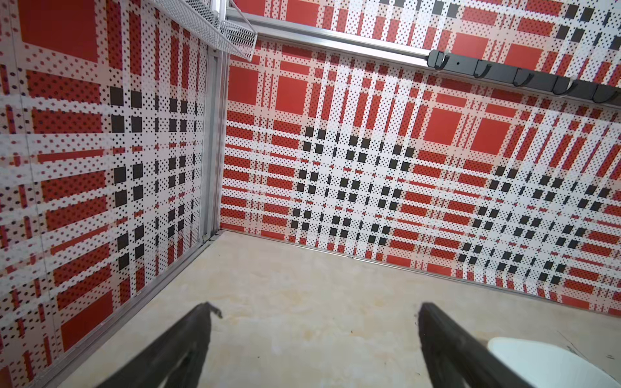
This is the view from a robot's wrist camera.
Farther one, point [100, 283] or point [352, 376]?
Point [100, 283]
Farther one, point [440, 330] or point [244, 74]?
Point [244, 74]
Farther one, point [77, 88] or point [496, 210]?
Point [496, 210]
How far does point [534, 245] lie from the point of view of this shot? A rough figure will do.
56 centimeters
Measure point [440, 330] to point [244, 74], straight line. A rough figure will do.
57 centimeters
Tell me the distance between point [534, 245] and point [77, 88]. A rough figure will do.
93 centimeters
